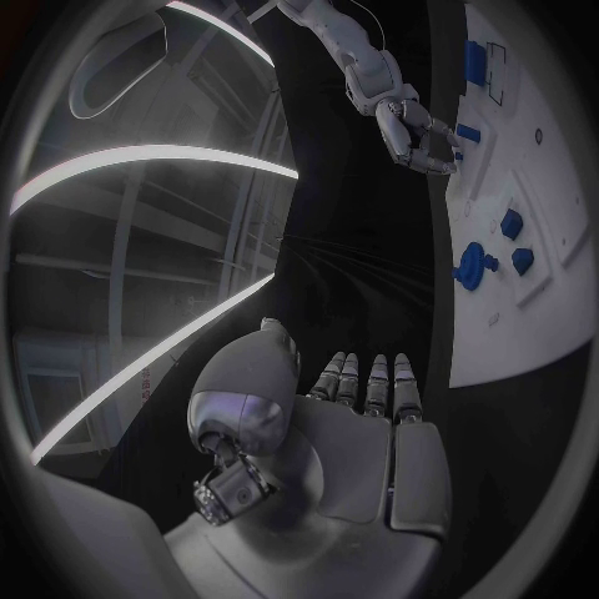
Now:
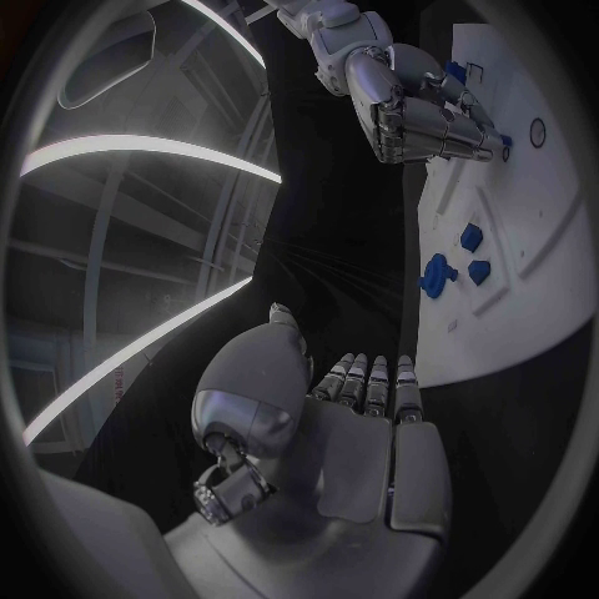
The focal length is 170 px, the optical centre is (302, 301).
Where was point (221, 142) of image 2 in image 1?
[235, 144]
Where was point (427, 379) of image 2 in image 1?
[467, 377]
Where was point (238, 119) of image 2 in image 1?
[250, 119]
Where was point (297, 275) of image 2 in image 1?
[320, 270]
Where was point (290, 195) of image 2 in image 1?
[307, 190]
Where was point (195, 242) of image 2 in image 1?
[215, 244]
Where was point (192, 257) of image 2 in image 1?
[214, 259]
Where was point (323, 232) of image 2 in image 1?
[345, 225]
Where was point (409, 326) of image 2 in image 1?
[443, 319]
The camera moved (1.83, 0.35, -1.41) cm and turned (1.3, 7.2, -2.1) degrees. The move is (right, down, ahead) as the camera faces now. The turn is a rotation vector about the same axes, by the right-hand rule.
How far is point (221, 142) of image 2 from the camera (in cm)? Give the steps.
In image 1: (235, 144)
Lens distortion: too large to triangulate
Depth ≈ 195.7 cm
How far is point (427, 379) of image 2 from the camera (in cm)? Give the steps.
In image 1: (467, 377)
Lens distortion: too large to triangulate
Depth ≈ 20.1 cm
